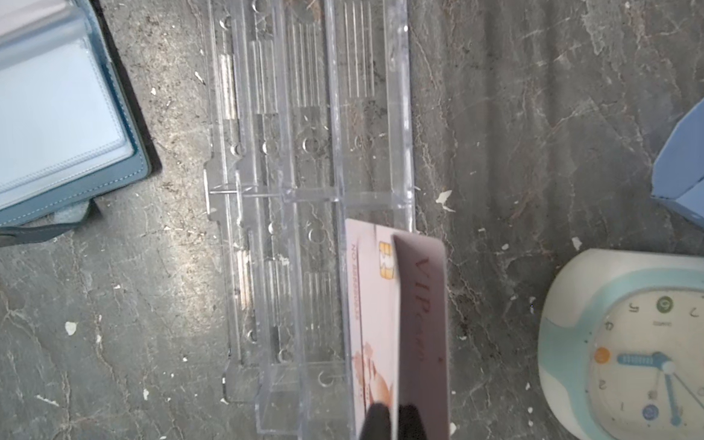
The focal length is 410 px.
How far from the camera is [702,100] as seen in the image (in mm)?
177

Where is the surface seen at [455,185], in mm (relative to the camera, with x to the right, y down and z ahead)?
(56, -17, 213)

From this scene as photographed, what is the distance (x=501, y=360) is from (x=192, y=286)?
17.8 cm

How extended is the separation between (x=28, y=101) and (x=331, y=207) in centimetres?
16.4

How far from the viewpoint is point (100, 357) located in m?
0.257

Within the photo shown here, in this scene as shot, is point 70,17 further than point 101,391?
No

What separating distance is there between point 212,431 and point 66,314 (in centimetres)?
10.5

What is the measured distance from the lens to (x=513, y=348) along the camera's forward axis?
0.732ft

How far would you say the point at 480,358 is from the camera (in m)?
0.227

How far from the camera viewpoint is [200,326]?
9.66 inches

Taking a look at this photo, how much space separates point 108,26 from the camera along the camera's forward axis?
0.224 metres

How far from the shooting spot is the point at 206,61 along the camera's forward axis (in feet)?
0.721

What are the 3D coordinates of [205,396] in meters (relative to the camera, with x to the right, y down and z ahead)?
(-0.082, 0.095, 0.252)

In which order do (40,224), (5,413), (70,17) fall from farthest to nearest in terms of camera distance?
(5,413) → (40,224) → (70,17)

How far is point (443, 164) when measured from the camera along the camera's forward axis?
0.212 metres

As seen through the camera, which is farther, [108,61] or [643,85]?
[108,61]

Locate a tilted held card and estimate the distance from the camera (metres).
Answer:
[425, 319], 0.111 metres

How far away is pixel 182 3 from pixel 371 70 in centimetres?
10.4
